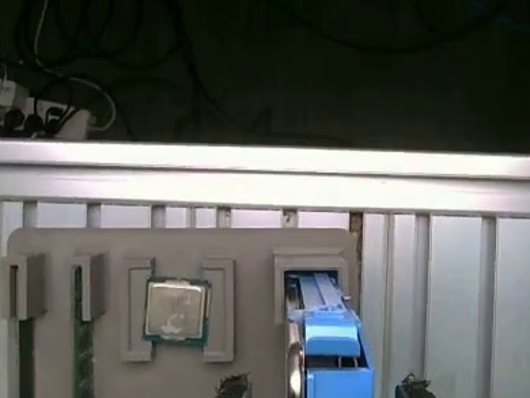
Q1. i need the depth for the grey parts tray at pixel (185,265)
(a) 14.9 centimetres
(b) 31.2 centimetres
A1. (b)

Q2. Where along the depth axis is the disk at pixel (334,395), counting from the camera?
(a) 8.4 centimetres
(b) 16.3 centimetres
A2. (b)

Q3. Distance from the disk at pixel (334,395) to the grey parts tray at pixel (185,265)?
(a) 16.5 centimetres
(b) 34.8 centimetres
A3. (a)

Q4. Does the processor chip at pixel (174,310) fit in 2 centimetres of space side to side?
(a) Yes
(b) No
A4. (b)

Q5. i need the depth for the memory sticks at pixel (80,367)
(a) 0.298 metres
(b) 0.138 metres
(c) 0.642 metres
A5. (a)

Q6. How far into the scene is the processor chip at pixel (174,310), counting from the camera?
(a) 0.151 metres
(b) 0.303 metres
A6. (b)

